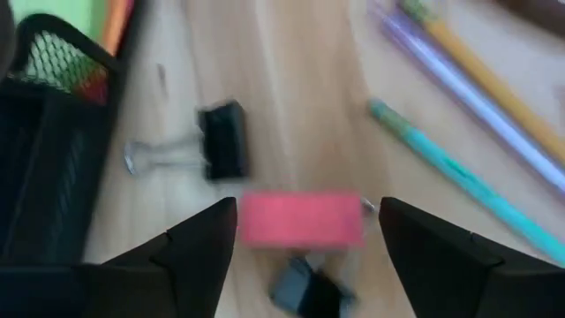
Project the fingertip-to-yellow pencil @ <493, 85> vector onto the approach axis: how long is it? Report lengths in centimeters. Answer: The forward offset of the yellow pencil @ <493, 85> from the gripper's fingertips along the gripper's pointing direction is 3.9 cm.
Does the end effector need a leftward or rightward shift to align with the yellow pencil @ <493, 85>? Answer: To bring the tool in line with the yellow pencil @ <493, 85>, nudge it right.
Report the horizontal and vertical correction that brings the gripper in line with the teal pencil @ <544, 241>. Report lengths in centimeters. Answer: Aiming the tool tip at the teal pencil @ <544, 241> without moving forward requires 10.1 cm right and 1.8 cm down.
I want to point straight at the yellow pencil @ <493, 85>. In my camera view, up or down? Answer: For the fingers to point right at the yellow pencil @ <493, 85>, the wrist-cam view says move up.
